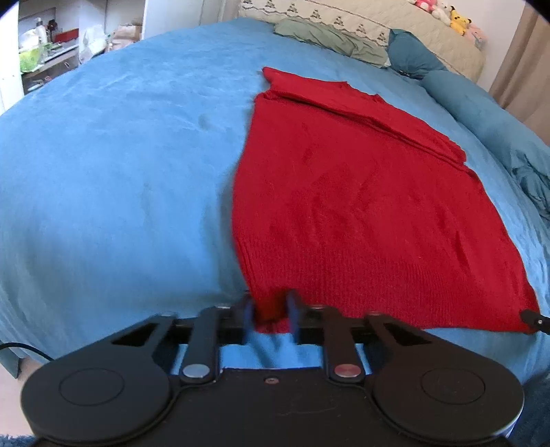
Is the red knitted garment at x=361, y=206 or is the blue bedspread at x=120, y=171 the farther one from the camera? the red knitted garment
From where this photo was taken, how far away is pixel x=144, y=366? 5.8 cm
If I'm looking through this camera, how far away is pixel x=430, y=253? 19.5 cm
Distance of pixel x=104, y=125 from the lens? 21.3 cm
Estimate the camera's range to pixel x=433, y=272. 17.9 cm
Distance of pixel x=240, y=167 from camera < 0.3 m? yep
